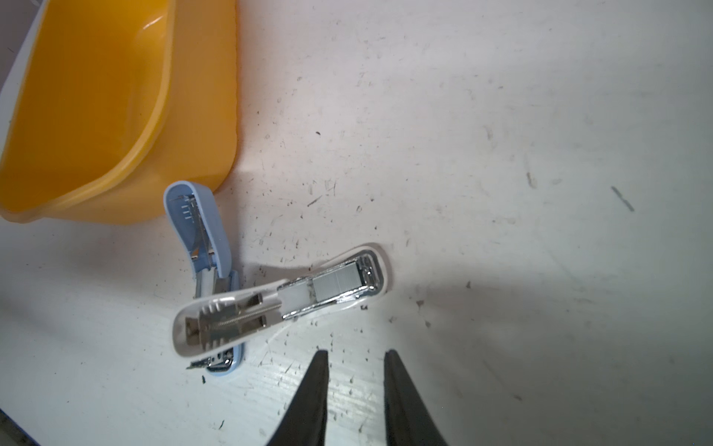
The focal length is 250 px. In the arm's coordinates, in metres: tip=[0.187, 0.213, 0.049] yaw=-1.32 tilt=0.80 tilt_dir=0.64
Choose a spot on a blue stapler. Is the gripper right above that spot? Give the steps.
Blue stapler: pixel (201, 227)
Where the gripper would land: (381, 342)
Gap right in the image ~ -0.108 m
Gap up in the image ~ 0.061 m
Image right, in the arm's axes = (cos(yaw), sin(yaw)) = (cos(-1.32), sin(-1.32)) = (0.248, -0.969)
Image up, in the arm's axes = (-sin(yaw), cos(yaw)) = (0.969, 0.248)
Move = gap right * image right + gap up * image up = -0.108 * (0.248, -0.969) + 0.061 * (0.969, 0.248) = (0.032, 0.120) m
Goal = tip + move = (0.187, 0.213) + (0.032, 0.120) = (0.219, 0.333) m
Distance to move = sqrt(0.032**2 + 0.120**2) = 0.124 m
Lined up (within 0.02 m)? 0.124 >= 0.02, so no
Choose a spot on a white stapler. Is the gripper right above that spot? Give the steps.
White stapler: pixel (277, 305)
Where the gripper would land: (381, 342)
Gap right in the image ~ -0.060 m
Gap up in the image ~ 0.016 m
Image right, in the arm's axes = (cos(yaw), sin(yaw)) = (cos(-1.32), sin(-1.32)) = (0.248, -0.969)
Image up, in the arm's axes = (-sin(yaw), cos(yaw)) = (0.969, 0.248)
Move = gap right * image right + gap up * image up = -0.060 * (0.248, -0.969) + 0.016 * (0.969, 0.248) = (0.001, 0.062) m
Goal = tip + move = (0.187, 0.213) + (0.001, 0.062) = (0.188, 0.275) m
Distance to move = sqrt(0.001**2 + 0.062**2) = 0.062 m
Lined up (within 0.02 m)? 0.062 >= 0.02, so no
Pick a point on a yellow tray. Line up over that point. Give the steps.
Yellow tray: pixel (116, 116)
Where the gripper would land: (381, 342)
Gap right in the image ~ -0.256 m
Gap up in the image ~ 0.179 m
Image right, in the arm's axes = (cos(yaw), sin(yaw)) = (cos(-1.32), sin(-1.32)) = (0.248, -0.969)
Image up, in the arm's axes = (-sin(yaw), cos(yaw)) = (0.969, 0.248)
Move = gap right * image right + gap up * image up = -0.256 * (0.248, -0.969) + 0.179 * (0.969, 0.248) = (0.110, 0.292) m
Goal = tip + move = (0.187, 0.213) + (0.110, 0.292) = (0.297, 0.505) m
Distance to move = sqrt(0.110**2 + 0.292**2) = 0.312 m
Lined up already (within 0.02 m)? 0.312 >= 0.02, so no
